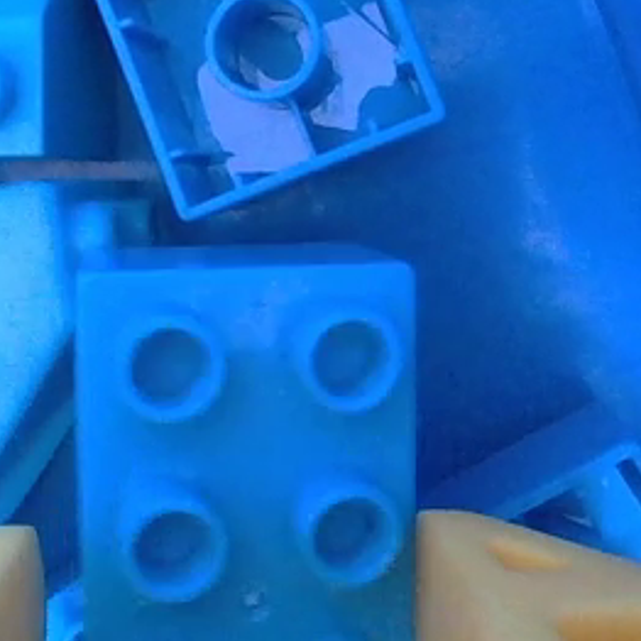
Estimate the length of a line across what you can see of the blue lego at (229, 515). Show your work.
Real span ~ 3.0 cm
Opposite edges: (81, 515), (412, 515)
Span in the image = 412 - 81 = 331 px
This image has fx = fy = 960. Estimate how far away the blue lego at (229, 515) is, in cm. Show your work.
Distance from the camera = focal length * real span / span in the image = 960 * 3.0 / 331 = 8.7 cm
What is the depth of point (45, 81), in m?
0.107
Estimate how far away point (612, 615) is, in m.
0.070
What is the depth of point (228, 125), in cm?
12.0
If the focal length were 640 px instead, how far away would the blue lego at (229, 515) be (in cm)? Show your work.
Distance from the camera = focal length * real span / span in the image = 640 * 3.0 / 331 = 5.8 cm
